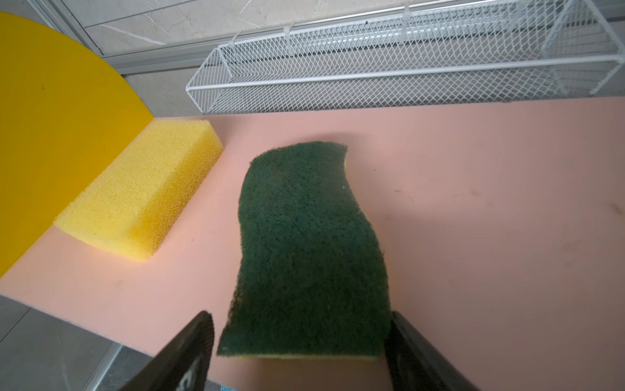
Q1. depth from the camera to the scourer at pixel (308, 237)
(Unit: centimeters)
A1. 10.4cm

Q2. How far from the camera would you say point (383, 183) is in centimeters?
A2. 14.4cm

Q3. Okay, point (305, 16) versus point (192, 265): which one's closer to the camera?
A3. Point (192, 265)

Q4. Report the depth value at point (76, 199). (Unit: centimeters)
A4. 16.2cm

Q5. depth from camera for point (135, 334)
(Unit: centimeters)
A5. 12.1cm

